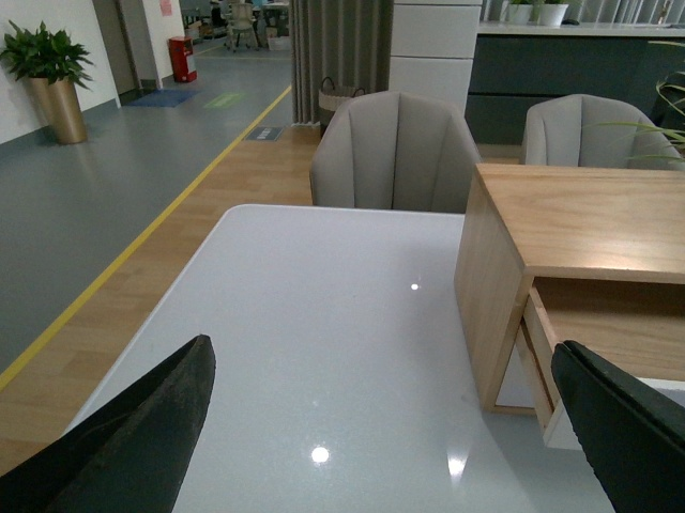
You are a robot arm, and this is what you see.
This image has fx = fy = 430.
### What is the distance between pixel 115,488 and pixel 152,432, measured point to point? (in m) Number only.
0.011

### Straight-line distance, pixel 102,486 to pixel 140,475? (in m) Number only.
0.010

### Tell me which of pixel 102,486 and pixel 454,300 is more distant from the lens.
pixel 454,300

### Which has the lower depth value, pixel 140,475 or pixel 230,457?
pixel 140,475

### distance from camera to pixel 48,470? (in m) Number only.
0.060

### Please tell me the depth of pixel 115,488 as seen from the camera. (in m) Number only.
0.065

